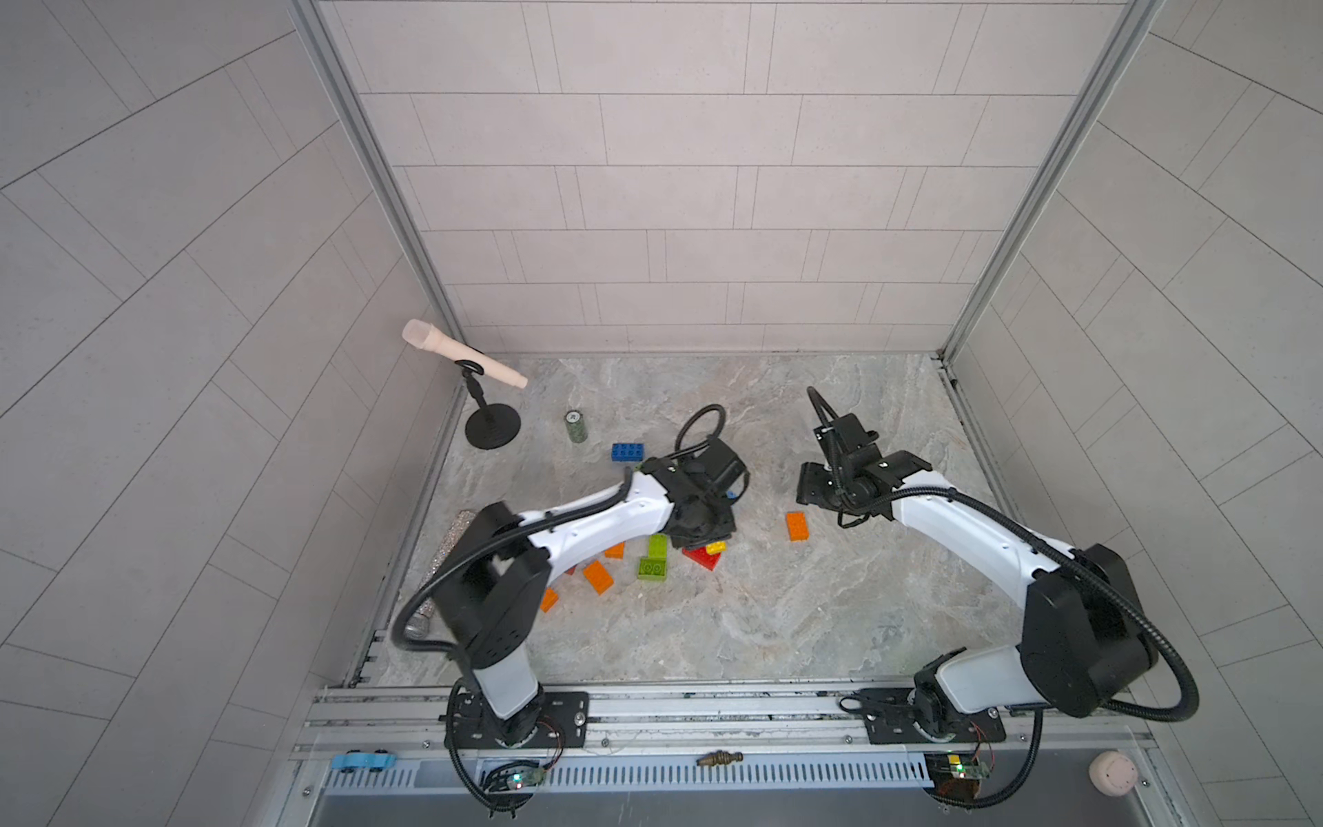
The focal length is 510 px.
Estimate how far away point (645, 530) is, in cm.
57.7
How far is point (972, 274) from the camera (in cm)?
107.2
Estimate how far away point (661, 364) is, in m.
1.19
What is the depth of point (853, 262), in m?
1.06
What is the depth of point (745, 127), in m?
0.86
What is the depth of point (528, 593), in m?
0.44
